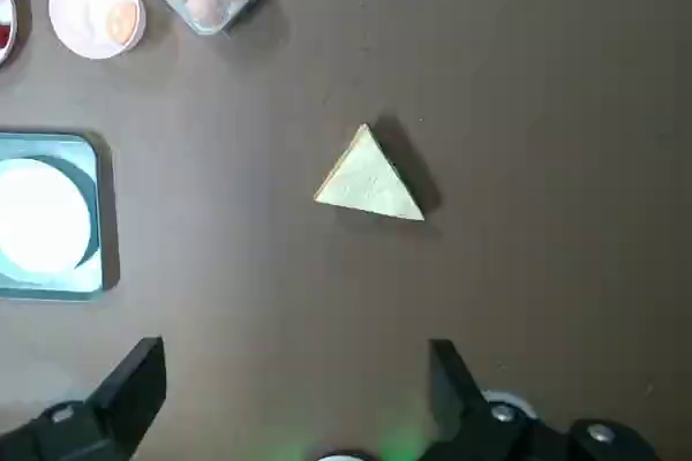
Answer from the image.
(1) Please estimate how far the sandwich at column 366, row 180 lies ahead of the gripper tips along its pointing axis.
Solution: 43.0 centimeters
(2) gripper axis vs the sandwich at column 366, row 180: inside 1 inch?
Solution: no
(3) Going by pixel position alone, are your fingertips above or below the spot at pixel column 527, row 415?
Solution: above
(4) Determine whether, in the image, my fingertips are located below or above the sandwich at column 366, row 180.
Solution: below
